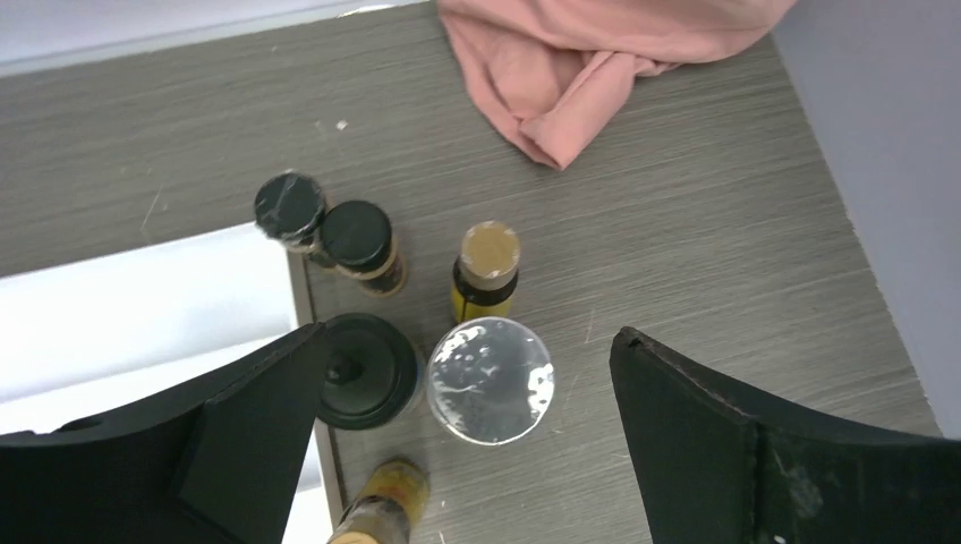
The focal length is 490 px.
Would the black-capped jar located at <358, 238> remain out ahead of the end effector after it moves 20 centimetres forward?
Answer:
No.
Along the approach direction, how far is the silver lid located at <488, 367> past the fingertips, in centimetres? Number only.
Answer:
2.7
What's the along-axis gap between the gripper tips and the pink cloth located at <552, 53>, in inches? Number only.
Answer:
12.1
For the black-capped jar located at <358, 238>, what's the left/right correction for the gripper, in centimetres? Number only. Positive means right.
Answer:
-6.2
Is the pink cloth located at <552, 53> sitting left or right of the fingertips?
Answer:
right
